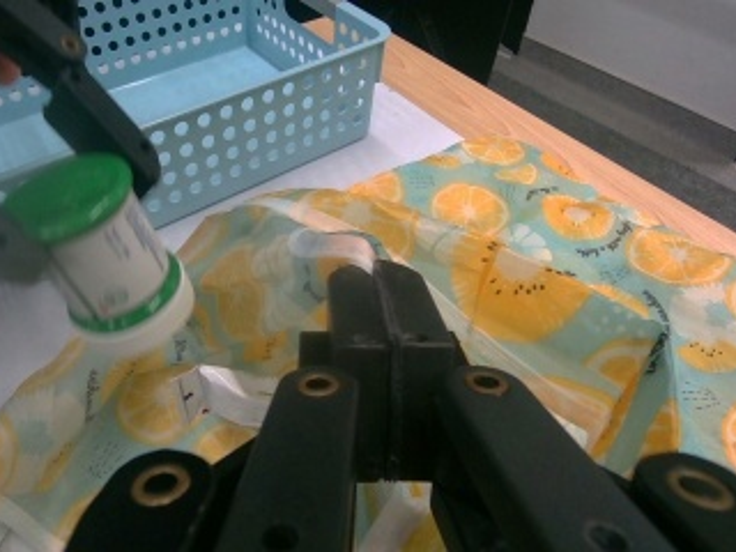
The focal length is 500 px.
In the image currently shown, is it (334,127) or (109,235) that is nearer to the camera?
(109,235)

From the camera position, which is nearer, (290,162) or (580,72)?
(290,162)

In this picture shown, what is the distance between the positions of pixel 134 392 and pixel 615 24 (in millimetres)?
1766

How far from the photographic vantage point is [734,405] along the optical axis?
26.1 centimetres

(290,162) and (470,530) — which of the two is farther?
(290,162)

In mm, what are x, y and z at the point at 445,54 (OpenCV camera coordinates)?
(222, -648, 1477)

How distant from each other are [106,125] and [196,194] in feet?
0.620

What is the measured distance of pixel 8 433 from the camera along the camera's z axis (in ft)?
0.637

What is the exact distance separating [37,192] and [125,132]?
0.099 ft

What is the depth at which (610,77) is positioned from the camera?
5.377 ft

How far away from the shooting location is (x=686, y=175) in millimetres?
1444

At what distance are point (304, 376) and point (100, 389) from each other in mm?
187

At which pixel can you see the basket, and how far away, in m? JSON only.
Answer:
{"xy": [300, 104], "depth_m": 0.329}

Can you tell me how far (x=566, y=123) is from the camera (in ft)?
5.220

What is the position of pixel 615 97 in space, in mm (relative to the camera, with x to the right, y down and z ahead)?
(782, -568, 1654)

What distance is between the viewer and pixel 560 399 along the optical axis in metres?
0.219

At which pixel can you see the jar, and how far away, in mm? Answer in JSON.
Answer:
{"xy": [109, 258], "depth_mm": 132}

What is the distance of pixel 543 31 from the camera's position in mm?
1744

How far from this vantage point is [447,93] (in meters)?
0.487
